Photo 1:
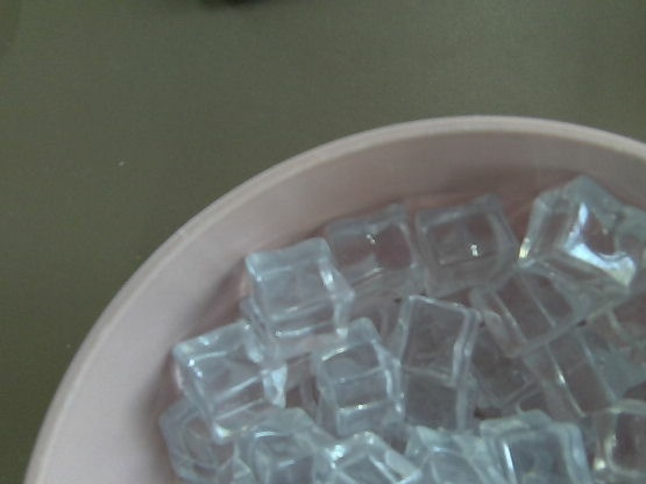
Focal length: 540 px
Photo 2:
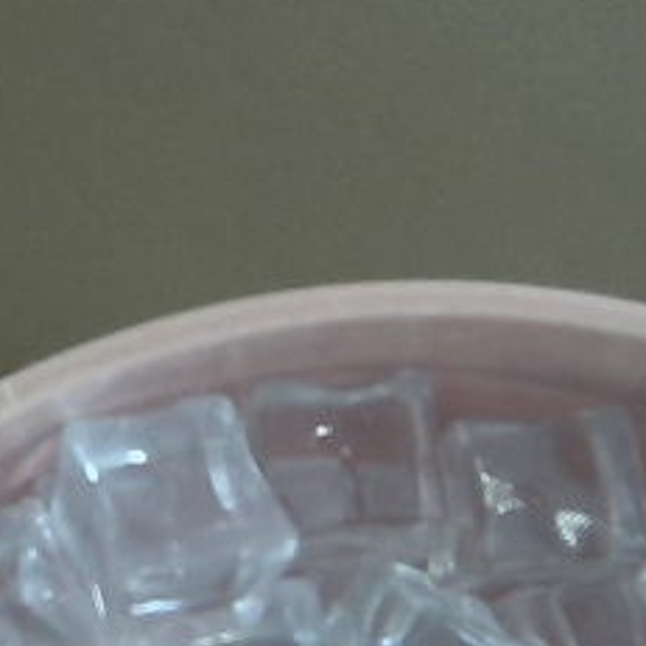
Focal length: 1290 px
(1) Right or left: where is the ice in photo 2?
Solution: Left.
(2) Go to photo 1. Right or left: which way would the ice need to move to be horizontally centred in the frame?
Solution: Left.
